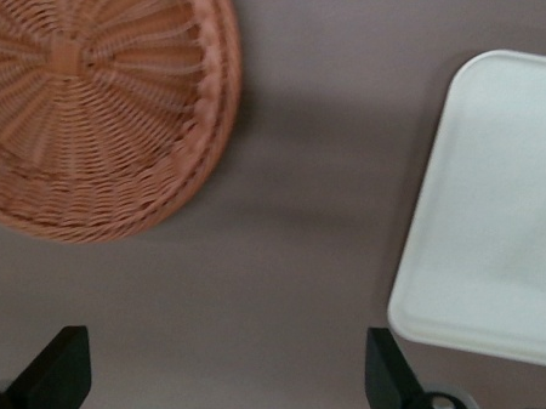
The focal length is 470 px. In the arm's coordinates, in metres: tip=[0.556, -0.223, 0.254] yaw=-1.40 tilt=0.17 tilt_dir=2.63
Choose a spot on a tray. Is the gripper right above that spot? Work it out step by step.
Tray: pixel (506, 214)
Spot straight below the gripper: (283, 156)
Offset right in the image ~ 0.193 m
Offset up in the image ~ -0.047 m
Image right, in the arm's axes = (cos(yaw), sin(yaw)) = (cos(-1.40), sin(-1.40)) = (0.170, -0.985)
Image up, in the arm's axes = (-sin(yaw), cos(yaw)) = (0.985, 0.170)
Move = offset right * image right + offset up * image up = 0.193 * (0.170, -0.985) + (-0.047) * (0.985, 0.170) = (-0.013, -0.198) m
Goal = tip + move = (0.556, -0.223) + (-0.013, -0.198) = (0.543, -0.421) m
Distance to move = sqrt((-0.013)**2 + (-0.198)**2) = 0.198 m
Lined up (within 0.02 m)? 0.198 >= 0.02, so no
